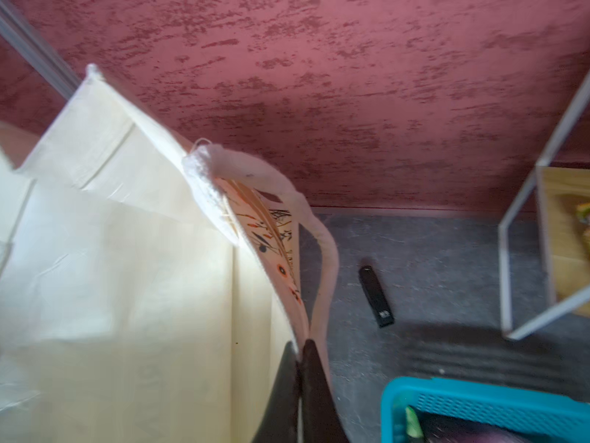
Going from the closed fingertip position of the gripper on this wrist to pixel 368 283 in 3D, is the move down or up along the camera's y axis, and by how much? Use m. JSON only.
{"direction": "down", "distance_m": 0.059}

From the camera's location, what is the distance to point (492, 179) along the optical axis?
0.454 metres

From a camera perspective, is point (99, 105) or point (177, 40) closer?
point (99, 105)

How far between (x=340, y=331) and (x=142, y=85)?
0.573 meters

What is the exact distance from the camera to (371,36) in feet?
1.022

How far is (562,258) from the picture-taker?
293mm

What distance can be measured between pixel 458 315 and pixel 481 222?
0.629ft

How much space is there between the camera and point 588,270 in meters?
0.281

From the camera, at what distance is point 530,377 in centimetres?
36.9

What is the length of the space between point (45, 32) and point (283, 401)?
0.656 meters

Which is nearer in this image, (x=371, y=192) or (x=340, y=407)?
(x=340, y=407)

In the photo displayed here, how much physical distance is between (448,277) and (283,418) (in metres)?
0.503

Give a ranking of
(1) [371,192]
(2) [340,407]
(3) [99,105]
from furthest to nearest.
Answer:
(1) [371,192] → (2) [340,407] → (3) [99,105]

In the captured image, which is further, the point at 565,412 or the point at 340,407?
the point at 340,407

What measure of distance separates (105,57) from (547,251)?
0.725 metres

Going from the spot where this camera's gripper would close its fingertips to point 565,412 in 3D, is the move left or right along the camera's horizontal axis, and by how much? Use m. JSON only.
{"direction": "right", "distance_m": 0.294}

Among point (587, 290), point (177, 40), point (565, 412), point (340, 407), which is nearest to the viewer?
point (587, 290)

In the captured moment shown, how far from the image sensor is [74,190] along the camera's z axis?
0.185 metres

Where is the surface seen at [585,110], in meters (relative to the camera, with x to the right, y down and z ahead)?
(0.389, -0.139, 0.327)

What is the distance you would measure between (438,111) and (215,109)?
0.384m

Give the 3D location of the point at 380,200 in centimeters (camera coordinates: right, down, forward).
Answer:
(19.9, -4.7, 57.7)

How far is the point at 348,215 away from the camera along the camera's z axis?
598mm

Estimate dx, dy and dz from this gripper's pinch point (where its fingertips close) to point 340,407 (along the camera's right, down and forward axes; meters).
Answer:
(0.075, 0.236, 0.317)

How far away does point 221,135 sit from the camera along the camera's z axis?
522 millimetres

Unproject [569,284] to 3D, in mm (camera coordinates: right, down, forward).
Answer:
(310, 66, 279)

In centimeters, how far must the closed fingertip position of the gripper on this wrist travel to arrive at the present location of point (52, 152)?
20.2

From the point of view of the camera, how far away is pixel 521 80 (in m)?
0.314
